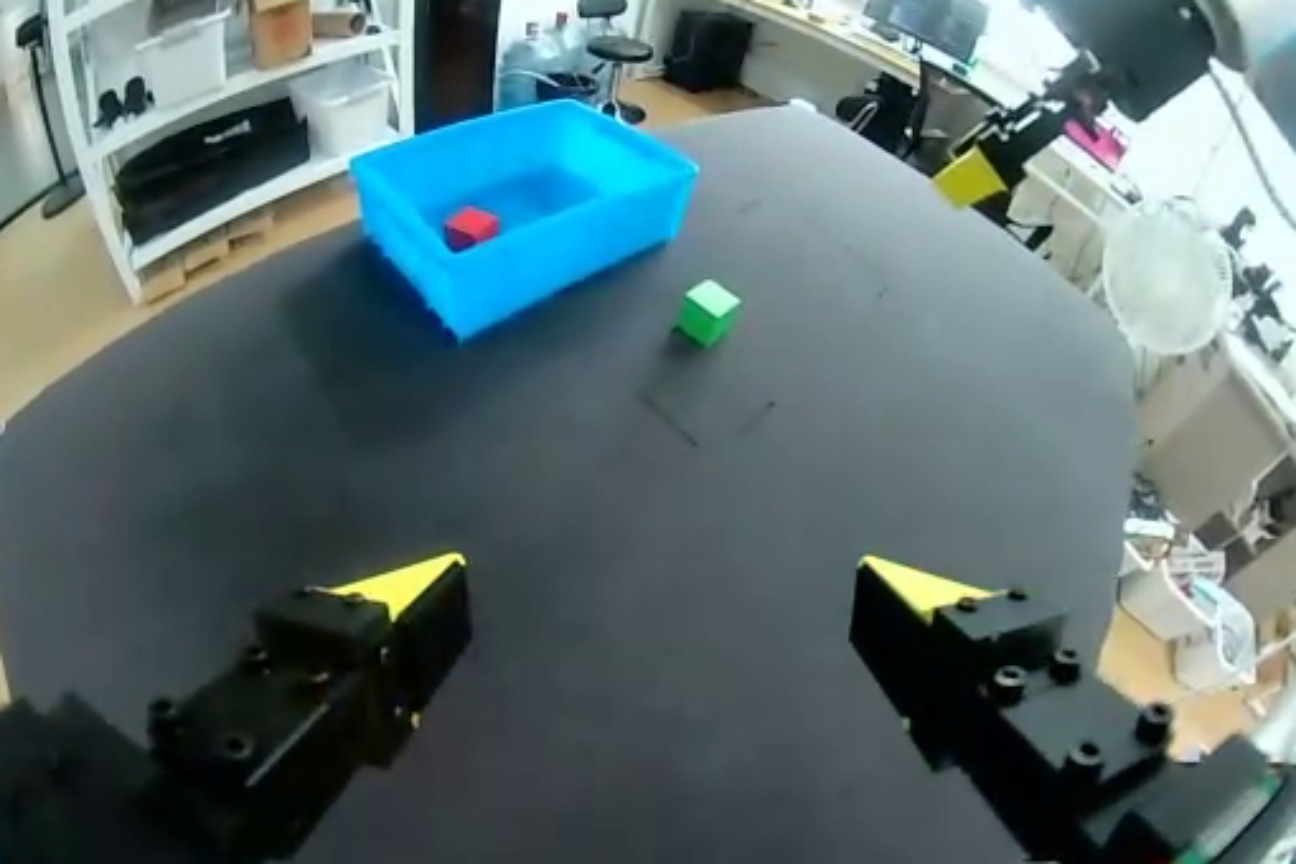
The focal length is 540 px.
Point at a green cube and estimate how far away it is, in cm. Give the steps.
Pixel: (712, 306)
Endpoints: (689, 337), (725, 289)
Apparent size = √((725 - 689)² + (337 - 289)²) = 60 px
Actual size ≈ 4.3 cm
Depth = focal length · actual size / apparent size = 540 · 4.3 / 60 = 38.7 cm
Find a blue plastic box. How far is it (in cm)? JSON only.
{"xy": [537, 161], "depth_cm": 47.6}
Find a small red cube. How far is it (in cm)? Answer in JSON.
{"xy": [468, 224], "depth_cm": 36.1}
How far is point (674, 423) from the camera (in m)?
0.322
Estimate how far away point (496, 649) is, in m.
0.214
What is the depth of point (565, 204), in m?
0.454
